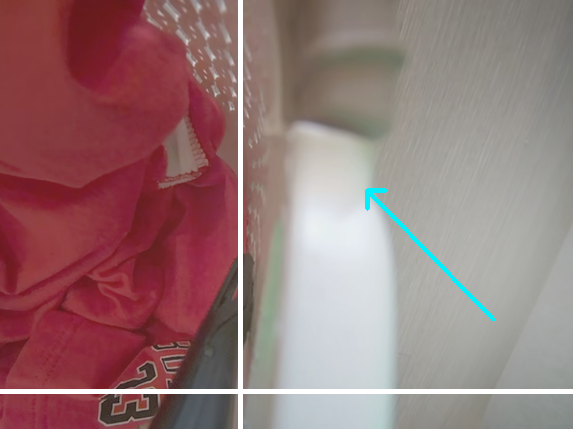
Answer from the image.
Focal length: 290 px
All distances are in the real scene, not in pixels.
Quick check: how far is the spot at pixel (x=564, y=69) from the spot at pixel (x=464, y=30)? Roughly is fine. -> approximately 64 mm
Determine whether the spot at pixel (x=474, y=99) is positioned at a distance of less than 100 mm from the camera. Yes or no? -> no
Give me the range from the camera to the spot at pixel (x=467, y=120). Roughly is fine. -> approximately 182 mm
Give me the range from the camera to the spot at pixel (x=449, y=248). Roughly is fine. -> approximately 195 mm
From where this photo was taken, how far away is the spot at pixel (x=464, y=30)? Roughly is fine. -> approximately 174 mm
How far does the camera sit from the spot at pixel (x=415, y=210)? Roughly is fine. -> approximately 190 mm
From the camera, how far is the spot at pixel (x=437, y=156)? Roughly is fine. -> approximately 185 mm
